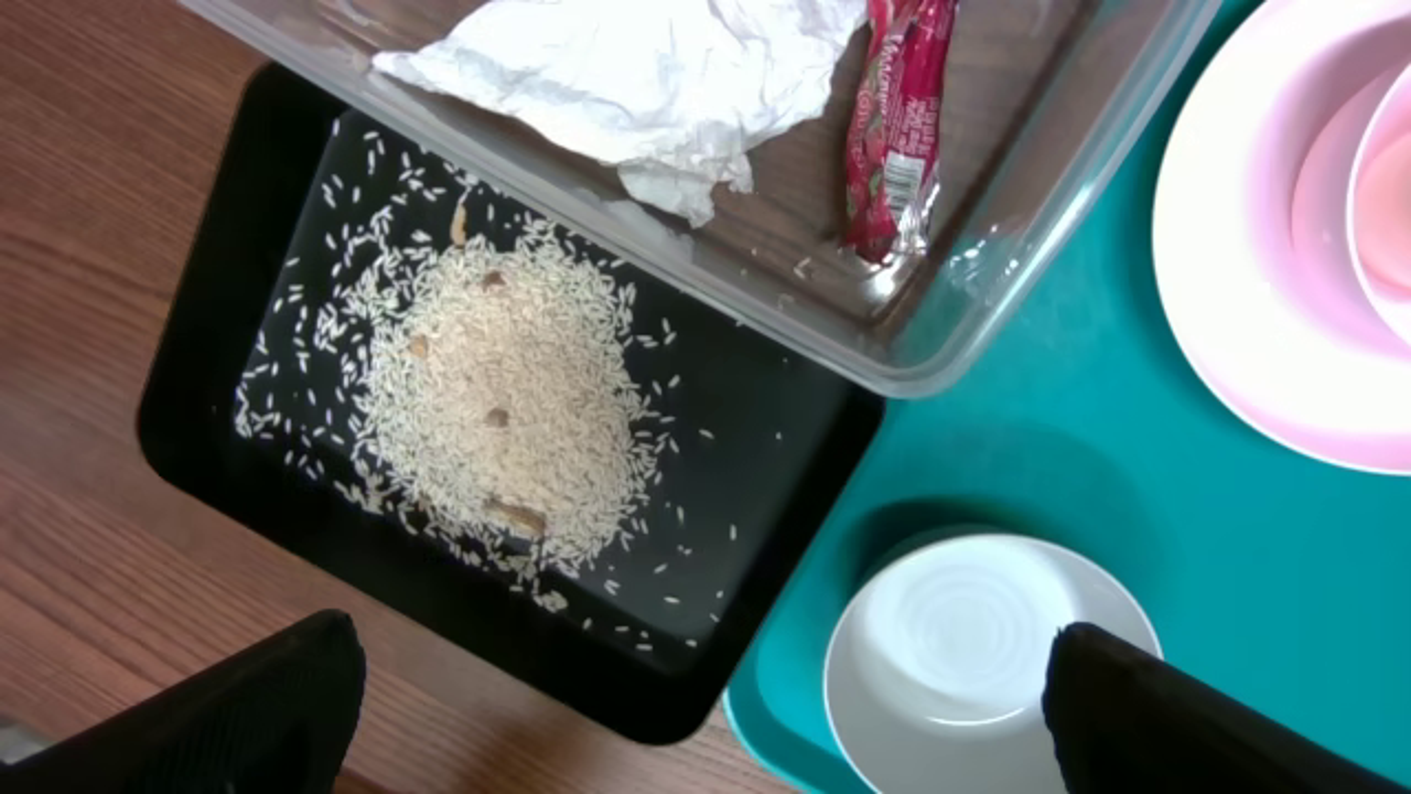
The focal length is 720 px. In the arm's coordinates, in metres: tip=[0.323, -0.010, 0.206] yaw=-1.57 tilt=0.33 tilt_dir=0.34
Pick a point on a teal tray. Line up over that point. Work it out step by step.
Teal tray: pixel (1081, 448)
Spot straight below the gripper: (767, 399)
Gap right in the image ≈ 0.129 m
Gap up in the image ≈ -0.017 m
Image right, in the arm's axes = (cos(yaw), sin(yaw)) = (cos(-1.57), sin(-1.57)) = (0.001, -1.000)
Image up, in the arm's axes = (-sin(yaw), cos(yaw)) = (1.000, 0.001)
Move = gap right · image right + gap up · image up = 0.129 · (0.001, -1.000) + (-0.017) · (1.000, 0.001) = (-0.017, -0.129) m
Target = tip + move = (0.323, -0.010) + (-0.017, -0.129) = (0.306, -0.139) m
Length of the move = √((-0.017)² + (-0.129)²) = 0.130 m
Lined up already (within 0.02 m)? 0.130 ≥ 0.02, so no
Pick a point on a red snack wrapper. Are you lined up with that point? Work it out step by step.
Red snack wrapper: pixel (894, 133)
Spot straight below the gripper: (767, 399)
Gap right in the image ≈ 0.043 m
Gap up in the image ≈ 0.099 m
Image right, in the arm's axes = (cos(yaw), sin(yaw)) = (cos(-1.57), sin(-1.57)) = (0.001, -1.000)
Image up, in the arm's axes = (-sin(yaw), cos(yaw)) = (1.000, 0.001)
Move = gap right · image right + gap up · image up = 0.043 · (0.001, -1.000) + 0.099 · (1.000, 0.001) = (0.099, -0.043) m
Target = tip + move = (0.323, -0.010) + (0.099, -0.043) = (0.422, -0.053) m
Length of the move = √(0.099² + (-0.043)²) = 0.108 m
Lined up (within 0.02 m)? 0.108 ≥ 0.02, so no
